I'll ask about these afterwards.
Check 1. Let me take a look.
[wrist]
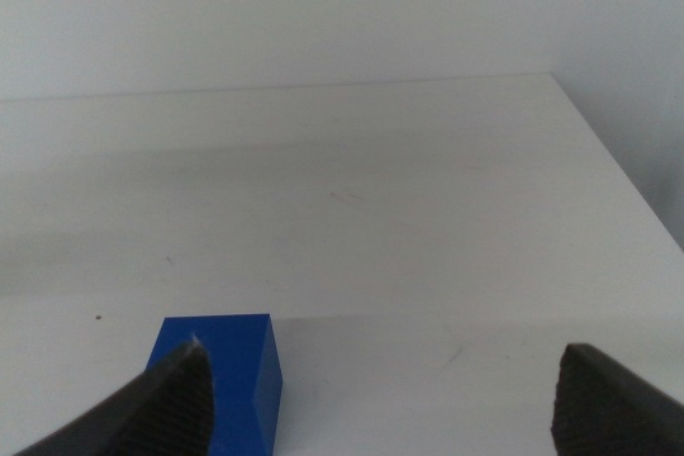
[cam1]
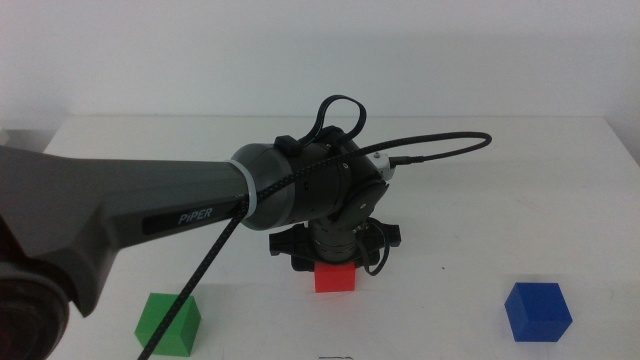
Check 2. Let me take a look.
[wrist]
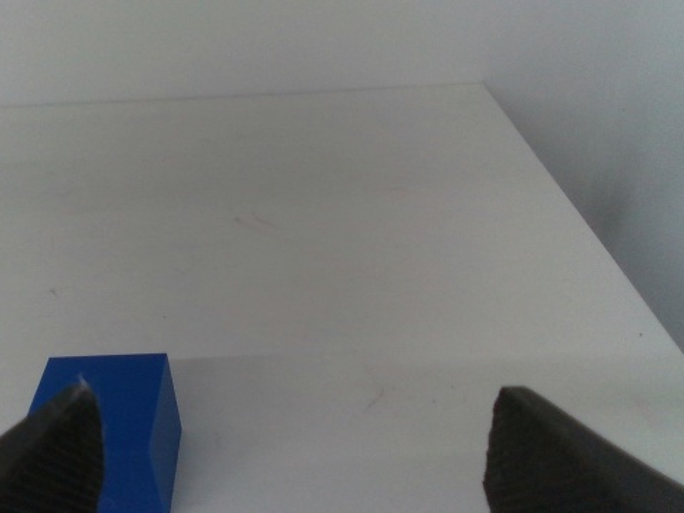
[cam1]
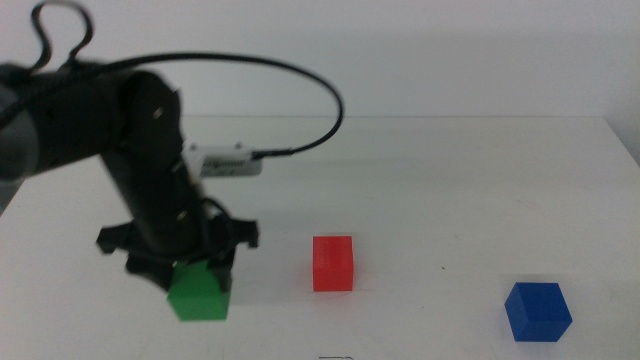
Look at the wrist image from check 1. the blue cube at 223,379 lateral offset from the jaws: 6.4 centimeters left.
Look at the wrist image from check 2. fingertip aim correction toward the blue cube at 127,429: 5.9 centimeters left and 7.8 centimeters down.
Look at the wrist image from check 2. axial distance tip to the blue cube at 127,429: 10.9 centimeters.
